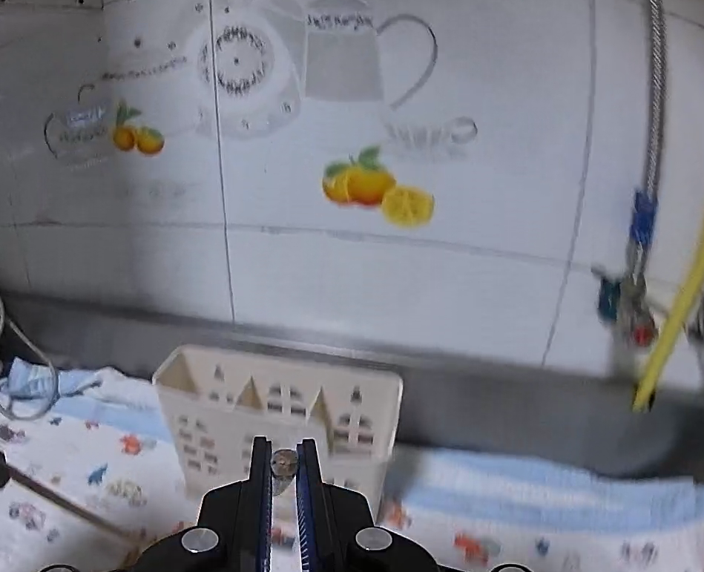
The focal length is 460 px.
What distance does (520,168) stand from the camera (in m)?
0.363

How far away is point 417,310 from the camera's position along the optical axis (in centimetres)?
43.7

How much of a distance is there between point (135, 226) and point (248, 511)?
1.459 feet

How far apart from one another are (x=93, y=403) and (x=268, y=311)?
268 mm

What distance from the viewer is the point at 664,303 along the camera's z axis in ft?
1.228

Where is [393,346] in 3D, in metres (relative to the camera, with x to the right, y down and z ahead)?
(0.042, 0.060, 0.457)

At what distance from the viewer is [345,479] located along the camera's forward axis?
1.091 feet

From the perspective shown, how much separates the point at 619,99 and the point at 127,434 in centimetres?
60.1

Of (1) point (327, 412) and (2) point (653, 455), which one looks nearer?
(1) point (327, 412)

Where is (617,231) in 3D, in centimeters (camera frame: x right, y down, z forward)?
(24.2, -5.4, 36.3)

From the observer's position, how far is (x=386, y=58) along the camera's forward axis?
0.346 meters

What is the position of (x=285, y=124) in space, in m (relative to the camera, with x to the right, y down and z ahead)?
(-0.054, -0.144, 0.386)

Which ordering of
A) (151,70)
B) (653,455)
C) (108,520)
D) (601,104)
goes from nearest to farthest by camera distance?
(601,104) → (108,520) → (151,70) → (653,455)

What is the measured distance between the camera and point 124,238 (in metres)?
0.466

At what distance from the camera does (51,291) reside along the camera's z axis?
1.720 ft

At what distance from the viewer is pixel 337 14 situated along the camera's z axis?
0.336 m

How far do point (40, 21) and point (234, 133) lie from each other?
24.6 cm

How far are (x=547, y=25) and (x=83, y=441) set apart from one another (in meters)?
0.627

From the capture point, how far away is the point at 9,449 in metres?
0.404

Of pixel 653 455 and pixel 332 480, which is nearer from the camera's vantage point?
pixel 332 480

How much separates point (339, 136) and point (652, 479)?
505mm

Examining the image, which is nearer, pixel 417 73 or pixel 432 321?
pixel 417 73

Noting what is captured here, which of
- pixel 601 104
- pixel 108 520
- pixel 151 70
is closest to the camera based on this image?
pixel 601 104
